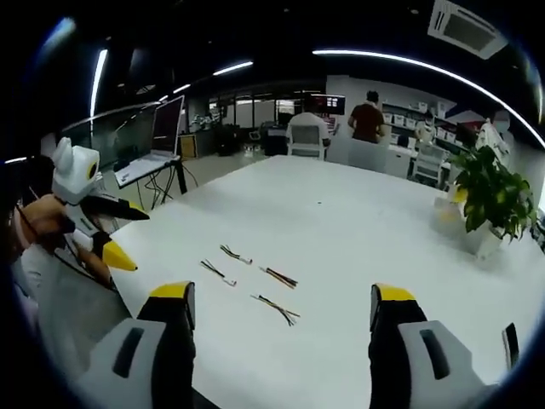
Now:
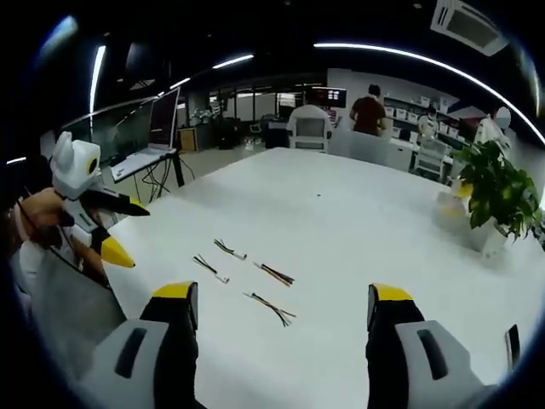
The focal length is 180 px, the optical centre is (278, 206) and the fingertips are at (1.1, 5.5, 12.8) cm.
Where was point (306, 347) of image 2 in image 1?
[310, 345]
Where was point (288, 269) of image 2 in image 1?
[291, 272]
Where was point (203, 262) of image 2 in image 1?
[210, 266]
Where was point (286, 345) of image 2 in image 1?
[289, 346]
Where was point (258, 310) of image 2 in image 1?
[264, 311]
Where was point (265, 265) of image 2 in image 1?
[270, 269]
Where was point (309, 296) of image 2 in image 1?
[312, 298]
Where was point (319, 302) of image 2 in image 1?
[322, 303]
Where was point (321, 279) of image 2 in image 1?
[323, 282]
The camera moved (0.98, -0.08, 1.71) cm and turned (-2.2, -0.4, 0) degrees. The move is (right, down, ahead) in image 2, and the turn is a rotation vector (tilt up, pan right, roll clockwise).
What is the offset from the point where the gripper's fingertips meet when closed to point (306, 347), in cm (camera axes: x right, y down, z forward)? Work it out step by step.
In image 1: (310, 345)
Lens distortion: significant, but it mostly cancels in the depth
With the camera's turn undone = (310, 345) rotated by (2.2, 0.4, 0) degrees = (310, 334)
Disparity in y = 334 − 347 = -13 px
Pixels from centre = 334 − 206 = 128 px
Depth = (focal length × move down − pixels from centre × move ahead) ÷ disparity = (180 × (-0.08) − 128 × 1.71) ÷ (-13) = (-14.4 − 218.88) ÷ (-13) = -233.28 ÷ (-13) = 17.9 cm
Right of the camera ≈ 3.5 cm
Down from the camera ≈ 18.2 cm
Offset = (right, down, depth) − fingertips = (3.5, 18.2, 17.9) − (1.1, 5.5, 12.8) = (2.4, 12.7, 5.1) cm
If I closed now, would that point be between the fingertips? no
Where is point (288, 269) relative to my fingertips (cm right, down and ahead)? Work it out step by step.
In image 1: (291, 272)
Lens distortion: small
With the camera's turn undone = (291, 272) rotated by (2.2, 0.4, 0) degrees = (292, 264)
Disparity in y = 264 − 269 = -5 px, too small to triangulate
Depth by eye ≈ 31.7 cm
Right of the camera ≈ 1.7 cm
Down from the camera ≈ 11.6 cm
Offset = (right, down, depth) − fingertips = (1.7, 11.6, 31.7) − (1.1, 5.5, 12.8) = (0.6, 6.1, 18.9) cm
If I closed now, would that point be between the fingertips? no
